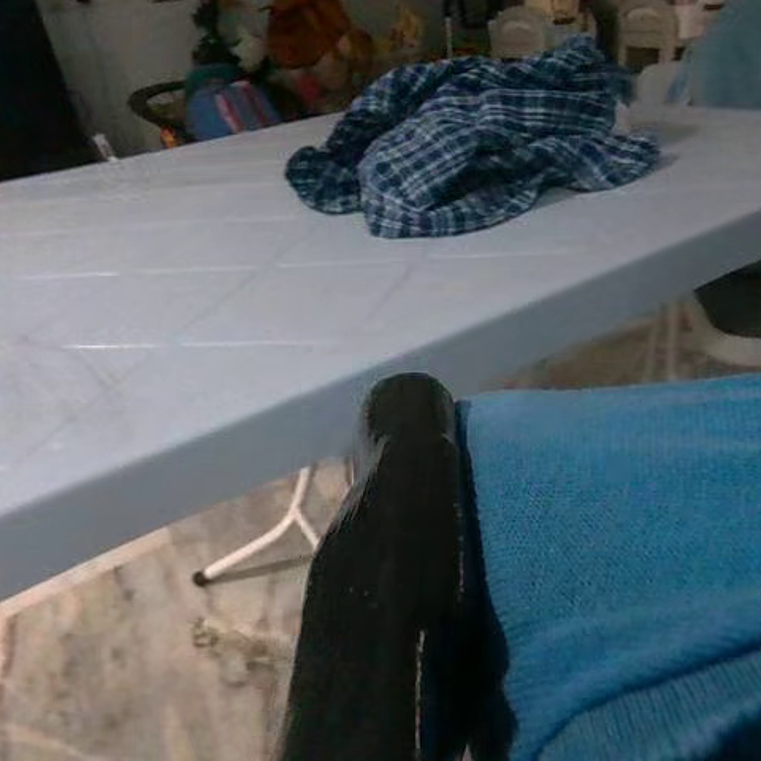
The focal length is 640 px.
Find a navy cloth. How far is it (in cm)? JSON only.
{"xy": [451, 146], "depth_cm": 47.6}
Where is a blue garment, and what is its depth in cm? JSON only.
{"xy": [696, 543], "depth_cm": 6.6}
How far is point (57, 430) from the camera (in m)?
0.32
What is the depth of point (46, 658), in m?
1.09
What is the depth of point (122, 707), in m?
0.99
